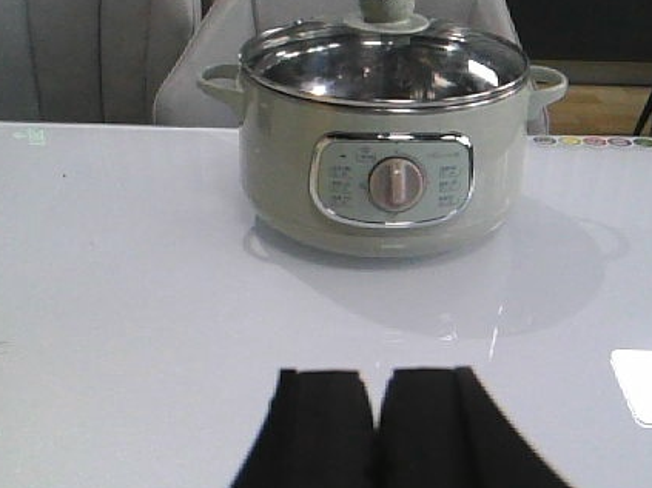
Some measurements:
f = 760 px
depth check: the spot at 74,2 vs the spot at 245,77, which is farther spot at 74,2
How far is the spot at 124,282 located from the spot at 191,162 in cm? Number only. 22.0
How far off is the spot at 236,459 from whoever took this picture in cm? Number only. 43.2
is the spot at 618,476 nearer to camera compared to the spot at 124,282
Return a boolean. true
